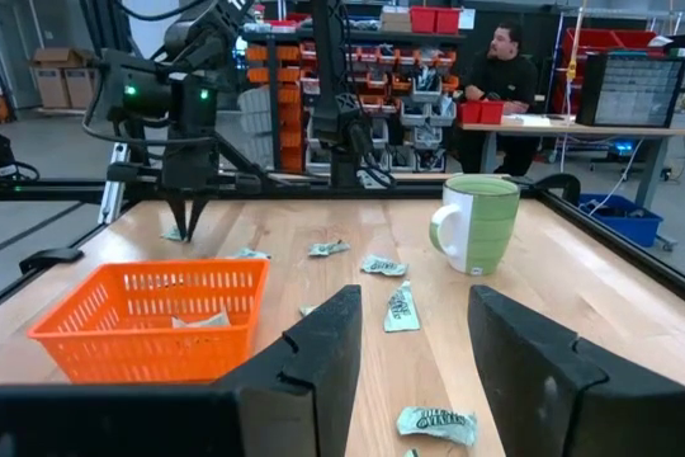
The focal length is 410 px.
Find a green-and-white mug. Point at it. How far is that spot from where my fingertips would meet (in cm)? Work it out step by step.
Where the fingertips would meet: pixel (413, 303), depth: about 10.9 cm
Green-and-white mug: pixel (475, 221), depth: about 45.4 cm
Ahead = object depth - fingertip depth = 45.4 - 10.9 = 34.5 cm
Right of the fingertips: about 10.2 cm
Down from the fingertips: about -3.1 cm
Straight-line distance = sqrt(ahead^2 + right^2 + down^2) = sqrt(34.5^2 + 10.2^2 + (-3.1)^2) = 36.1 cm
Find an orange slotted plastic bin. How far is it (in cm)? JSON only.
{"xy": [108, 337], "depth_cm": 27.9}
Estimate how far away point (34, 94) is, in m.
4.701
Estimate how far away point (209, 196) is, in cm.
54.7
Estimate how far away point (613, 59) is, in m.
2.159
